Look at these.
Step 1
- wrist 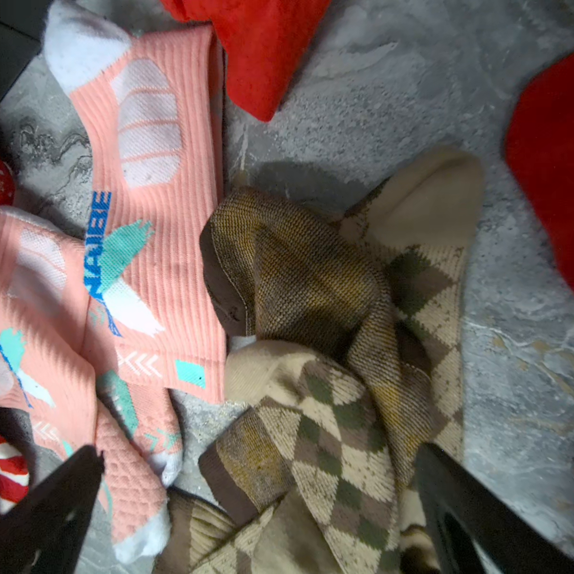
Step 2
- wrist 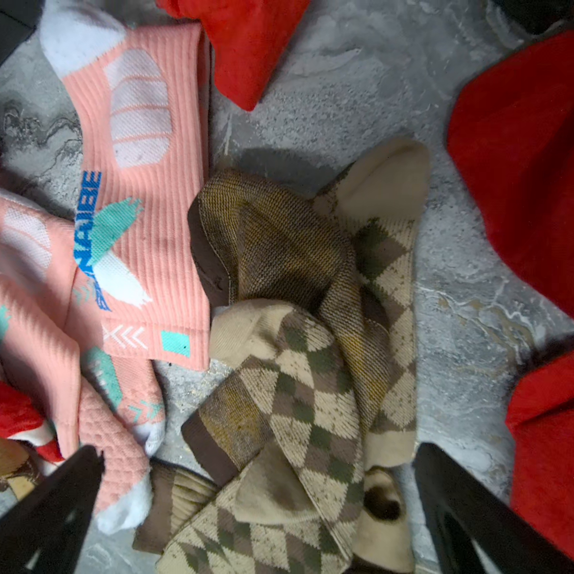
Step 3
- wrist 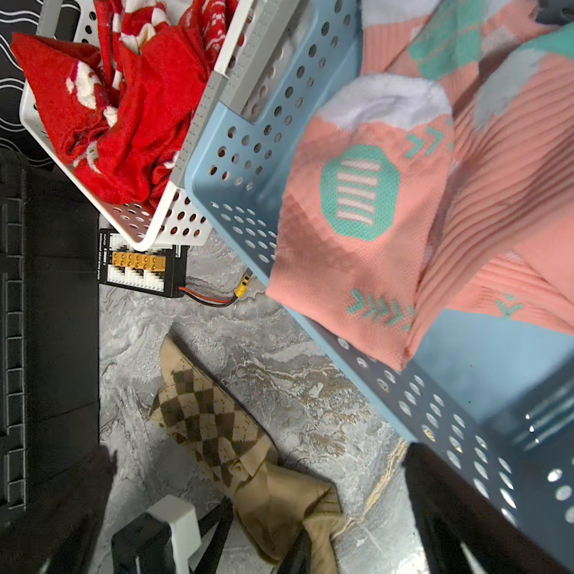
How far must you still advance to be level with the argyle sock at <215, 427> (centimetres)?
Approx. 16.2 centimetres.

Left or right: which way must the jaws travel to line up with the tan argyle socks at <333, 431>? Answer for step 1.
Going by the photo, right.

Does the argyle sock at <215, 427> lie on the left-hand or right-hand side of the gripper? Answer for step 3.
That's left.

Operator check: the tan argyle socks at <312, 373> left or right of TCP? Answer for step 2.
Right, no doubt.

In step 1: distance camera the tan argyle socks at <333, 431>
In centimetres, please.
14.4 centimetres from the camera.

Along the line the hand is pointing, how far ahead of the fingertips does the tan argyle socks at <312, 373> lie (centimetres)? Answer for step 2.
Close to 5.9 centimetres.

